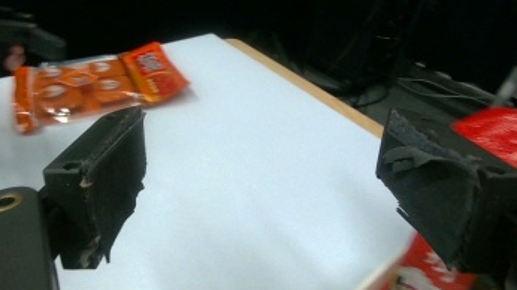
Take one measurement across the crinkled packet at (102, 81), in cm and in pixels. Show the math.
Real size ≈ 25.6 cm
Edge pixels: (14, 102), (173, 65)
Apparent size = √((173 − 14)² + (102 − 65)²) = 163 px
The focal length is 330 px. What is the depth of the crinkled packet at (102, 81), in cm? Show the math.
Distance from the camera = focal length × real size ÷ apparent size = 330 × 25.6 ÷ 163 = 51.8 cm
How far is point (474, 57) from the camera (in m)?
1.819
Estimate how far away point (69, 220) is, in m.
0.068
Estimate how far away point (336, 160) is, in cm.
43.8
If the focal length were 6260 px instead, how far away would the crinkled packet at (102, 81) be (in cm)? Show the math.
Distance from the camera = focal length × real size ÷ apparent size = 6260 × 25.6 ÷ 163 = 983.2 cm
